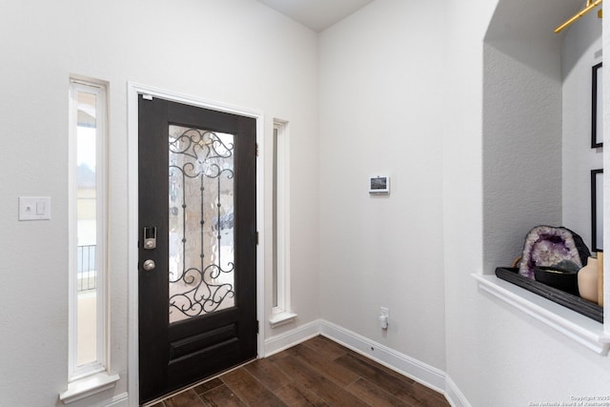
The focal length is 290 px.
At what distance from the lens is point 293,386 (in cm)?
206

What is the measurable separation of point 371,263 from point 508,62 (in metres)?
1.65

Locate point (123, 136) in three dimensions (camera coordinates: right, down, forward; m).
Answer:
(-1.13, -0.42, 1.82)

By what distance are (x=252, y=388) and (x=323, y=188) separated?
176 cm

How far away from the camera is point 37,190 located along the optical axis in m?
1.56

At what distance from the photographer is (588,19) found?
1.40m

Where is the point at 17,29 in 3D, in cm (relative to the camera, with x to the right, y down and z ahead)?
(-148, -90, 150)

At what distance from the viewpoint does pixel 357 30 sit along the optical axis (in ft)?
8.44

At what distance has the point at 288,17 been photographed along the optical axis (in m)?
2.67

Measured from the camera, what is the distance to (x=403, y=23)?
7.38 ft

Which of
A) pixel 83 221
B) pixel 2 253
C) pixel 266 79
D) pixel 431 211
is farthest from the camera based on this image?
pixel 266 79

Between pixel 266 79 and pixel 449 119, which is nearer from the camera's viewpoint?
pixel 449 119

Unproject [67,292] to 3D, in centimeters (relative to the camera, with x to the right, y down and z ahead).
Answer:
(-134, 50, 164)

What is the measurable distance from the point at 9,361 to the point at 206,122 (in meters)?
1.74

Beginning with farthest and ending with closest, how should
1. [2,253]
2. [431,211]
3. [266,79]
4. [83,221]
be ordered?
[266,79], [431,211], [83,221], [2,253]

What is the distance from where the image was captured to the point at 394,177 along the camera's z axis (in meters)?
2.32

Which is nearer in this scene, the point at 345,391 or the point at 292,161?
the point at 345,391

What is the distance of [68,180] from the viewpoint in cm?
166

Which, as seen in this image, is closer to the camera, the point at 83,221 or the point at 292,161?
the point at 83,221

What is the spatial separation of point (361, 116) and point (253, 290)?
1.74 metres

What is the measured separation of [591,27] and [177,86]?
2.33 metres

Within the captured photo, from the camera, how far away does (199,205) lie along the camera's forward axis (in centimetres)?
214

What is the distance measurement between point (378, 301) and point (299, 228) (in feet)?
3.11
